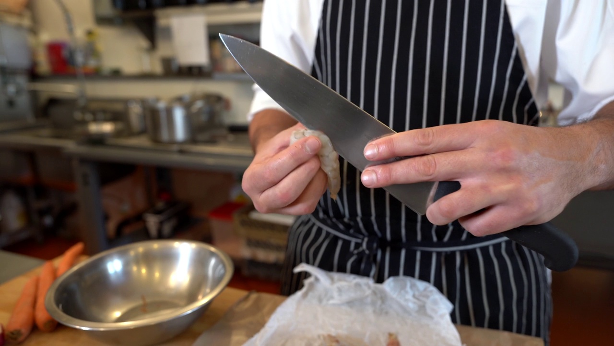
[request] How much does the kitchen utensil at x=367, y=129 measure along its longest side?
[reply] 373 millimeters
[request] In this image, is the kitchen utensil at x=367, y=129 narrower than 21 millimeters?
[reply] no
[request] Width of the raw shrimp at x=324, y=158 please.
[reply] 17 millimeters
